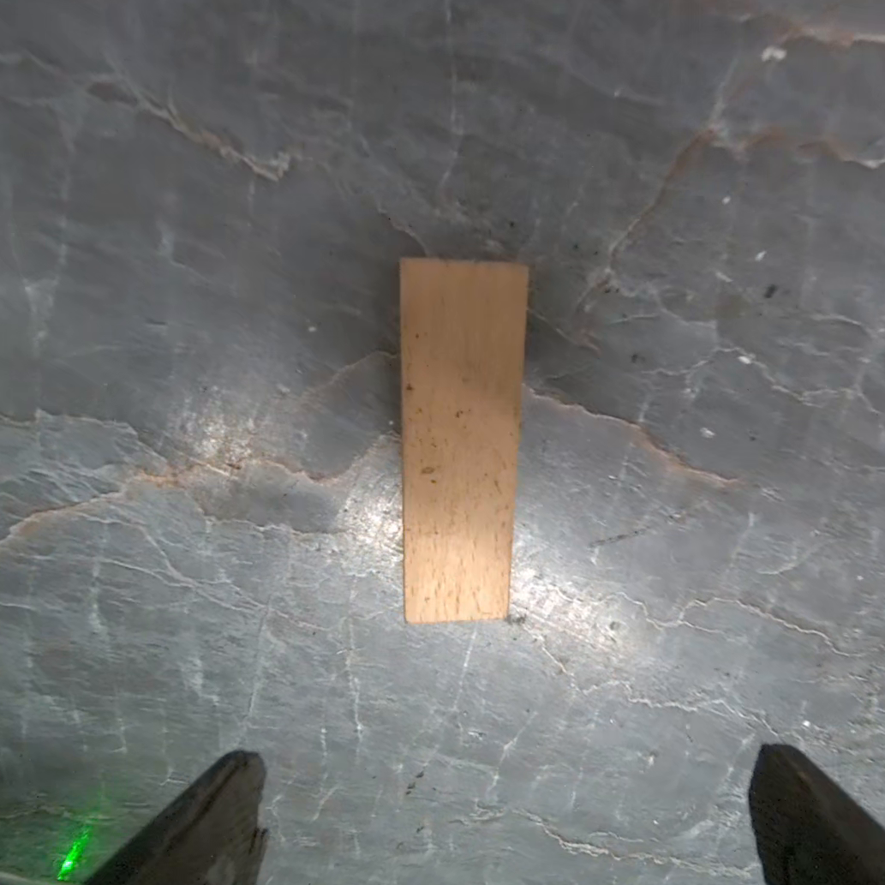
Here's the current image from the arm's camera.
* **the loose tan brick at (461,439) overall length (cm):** 7.5
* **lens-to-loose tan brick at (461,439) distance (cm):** 12.0
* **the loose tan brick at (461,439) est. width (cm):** 2.5
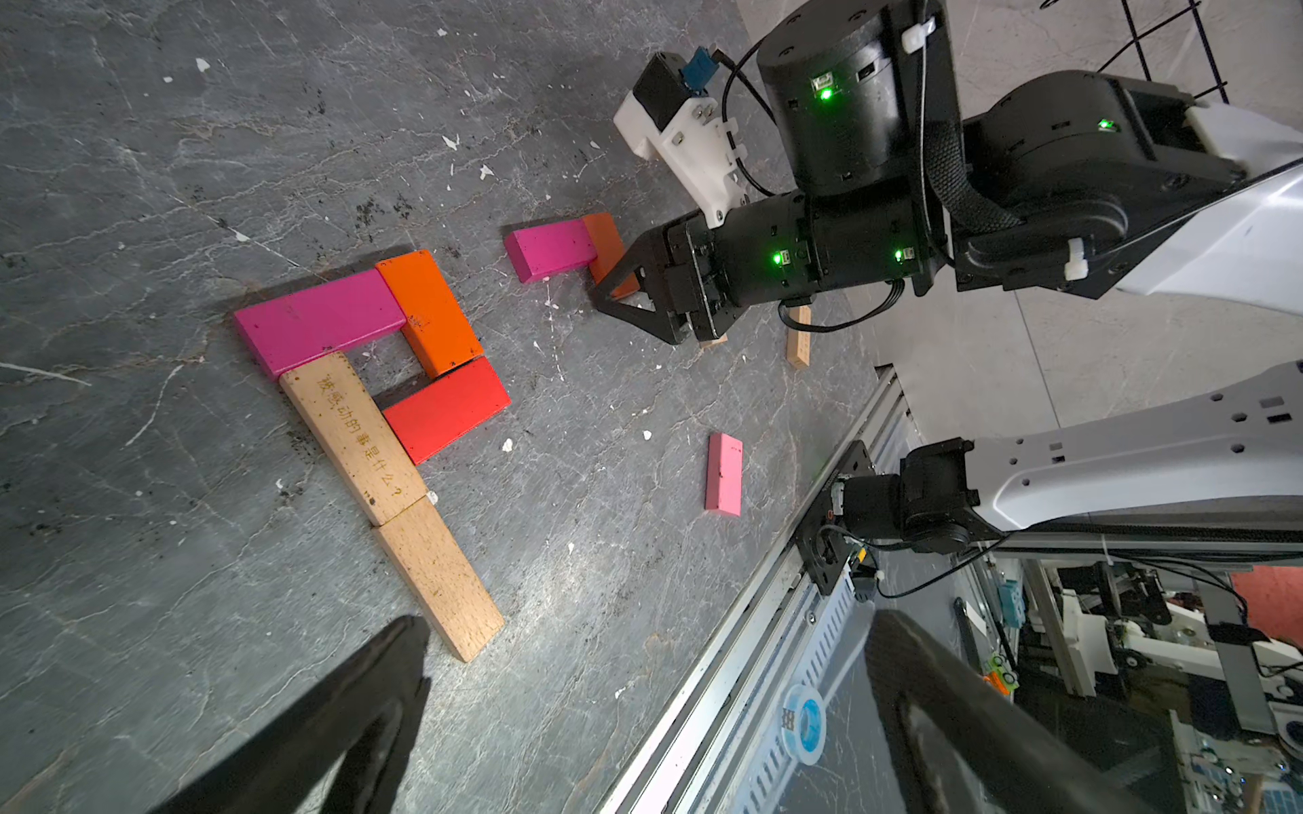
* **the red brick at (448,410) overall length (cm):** 5.7
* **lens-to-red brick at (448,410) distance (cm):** 23.1
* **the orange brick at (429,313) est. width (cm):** 2.7
